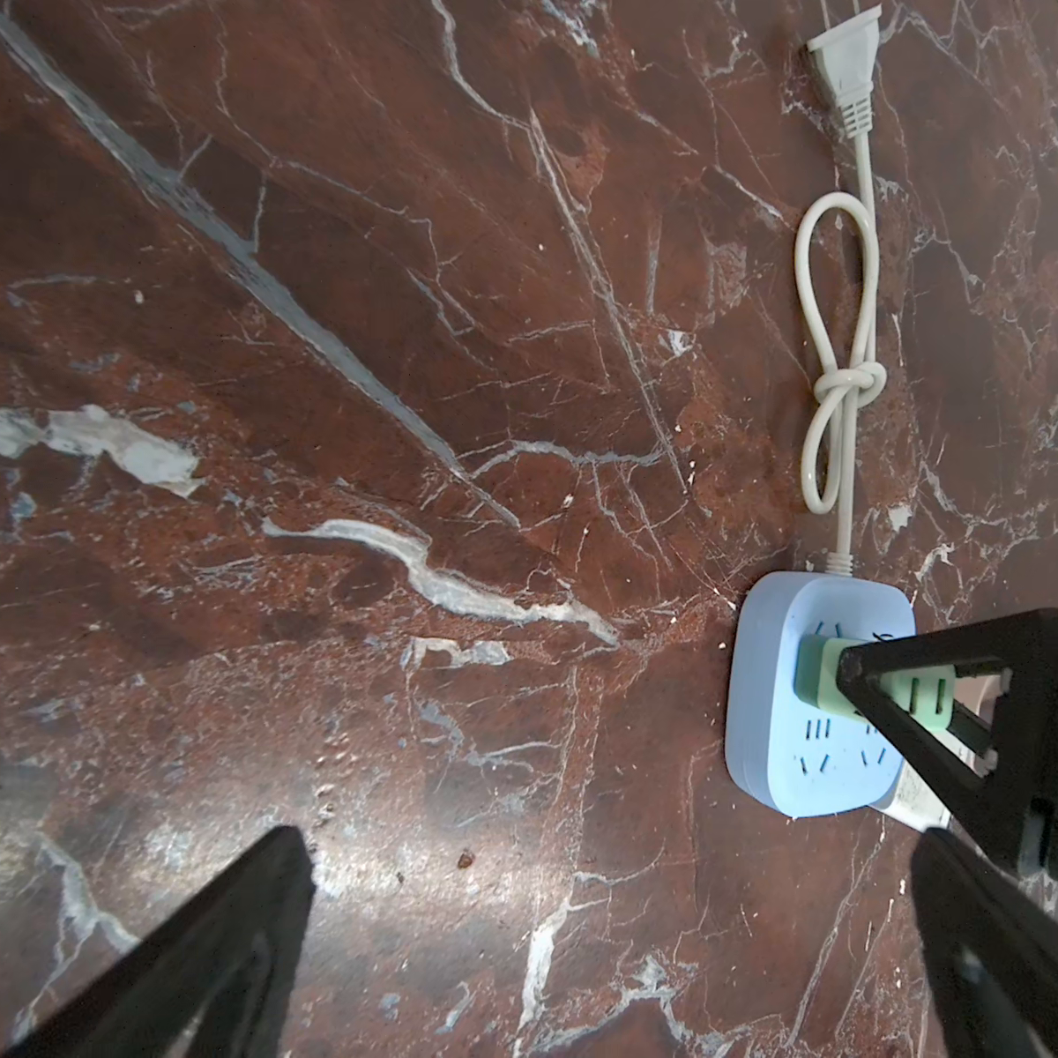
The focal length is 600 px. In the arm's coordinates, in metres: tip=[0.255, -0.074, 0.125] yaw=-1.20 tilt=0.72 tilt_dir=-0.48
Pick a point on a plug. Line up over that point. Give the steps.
Plug: pixel (842, 53)
Spot straight below the gripper: (410, 690)
Gap right in the image ≈ 0.193 m
Gap up in the image ≈ 0.252 m
Image right, in the arm's axes = (cos(yaw), sin(yaw)) = (cos(-1.20), sin(-1.20)) = (0.362, -0.932)
Image up, in the arm's axes = (-sin(yaw), cos(yaw)) = (0.932, 0.362)
Move = gap right · image right + gap up · image up = 0.193 · (0.362, -0.932) + 0.252 · (0.932, 0.362) = (0.305, -0.089) m
Goal = tip + move = (0.255, -0.074) + (0.305, -0.089) = (0.560, -0.163) m
Distance to move = √(0.305² + (-0.089)²) = 0.318 m
Lined up already (within 0.02 m)? 0.318 ≥ 0.02, so no
